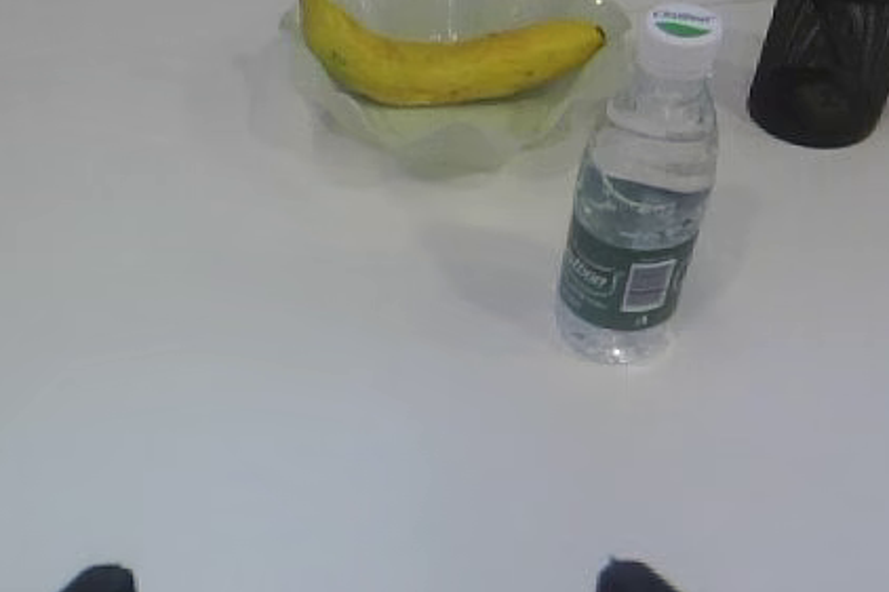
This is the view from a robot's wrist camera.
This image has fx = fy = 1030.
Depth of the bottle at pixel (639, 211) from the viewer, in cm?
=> 45.7cm.
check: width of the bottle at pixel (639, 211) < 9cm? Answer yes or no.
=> Yes.
